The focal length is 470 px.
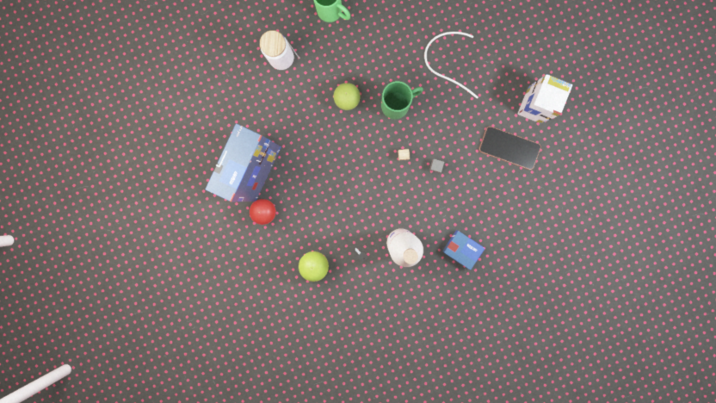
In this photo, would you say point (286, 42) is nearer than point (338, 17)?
Yes

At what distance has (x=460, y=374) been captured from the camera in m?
1.257

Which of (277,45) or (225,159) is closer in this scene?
(225,159)

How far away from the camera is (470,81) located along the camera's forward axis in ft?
4.106

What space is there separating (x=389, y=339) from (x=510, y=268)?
14.85 inches

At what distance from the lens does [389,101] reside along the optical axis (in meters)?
1.253

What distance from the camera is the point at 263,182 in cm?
125.6

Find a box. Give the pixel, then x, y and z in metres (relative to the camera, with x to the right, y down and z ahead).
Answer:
(243, 165), at (-0.253, -0.079, 1.042)

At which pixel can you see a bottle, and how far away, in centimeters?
(404,247), 101.0 centimeters

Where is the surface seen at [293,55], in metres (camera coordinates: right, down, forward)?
(-0.172, -0.386, 1.244)

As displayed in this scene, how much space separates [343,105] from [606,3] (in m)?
0.756

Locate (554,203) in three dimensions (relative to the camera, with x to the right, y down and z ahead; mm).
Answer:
(527, 6, 1248)

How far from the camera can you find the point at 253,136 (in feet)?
3.416

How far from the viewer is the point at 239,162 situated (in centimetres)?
104.2

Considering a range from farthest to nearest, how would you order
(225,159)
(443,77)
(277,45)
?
1. (443,77)
2. (277,45)
3. (225,159)

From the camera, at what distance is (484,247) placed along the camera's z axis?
125.3 cm

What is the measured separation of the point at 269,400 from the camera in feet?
4.167

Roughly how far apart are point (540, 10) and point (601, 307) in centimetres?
81.2

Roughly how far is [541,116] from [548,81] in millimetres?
101
